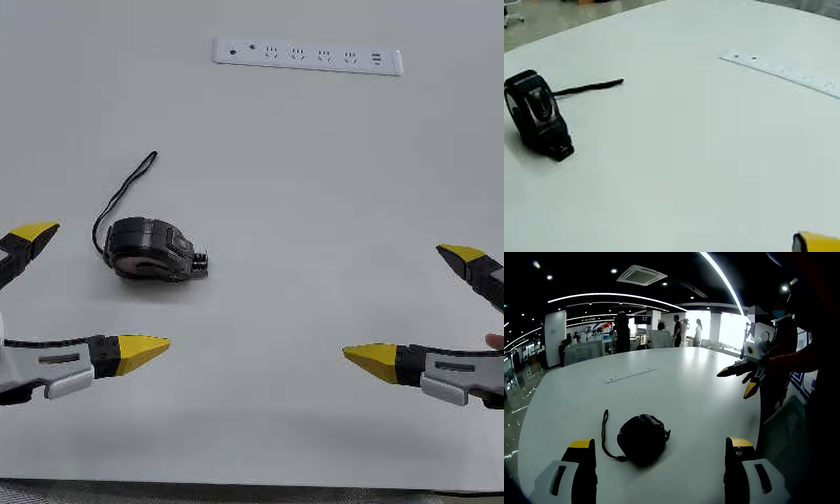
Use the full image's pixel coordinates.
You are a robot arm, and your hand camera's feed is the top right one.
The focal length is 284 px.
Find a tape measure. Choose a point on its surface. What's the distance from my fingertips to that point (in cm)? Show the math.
Where the fingertips would meet: pixel (643, 233), depth ≈ 12.5 cm
Tape measure: pixel (535, 112), depth ≈ 29.7 cm
Forward = object depth - fingertip depth = 29.7 - 12.5 = 17.2 cm
Right of the fingertips ≈ -11.3 cm
Down from the fingertips ≈ -5.3 cm
Distance = √(forward² + right² + down²) = √(17.2² + (-11.3)² + (-5.3)²) = 21.3 cm
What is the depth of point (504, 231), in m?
0.228
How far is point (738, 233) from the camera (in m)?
0.212
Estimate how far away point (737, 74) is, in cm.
45.7
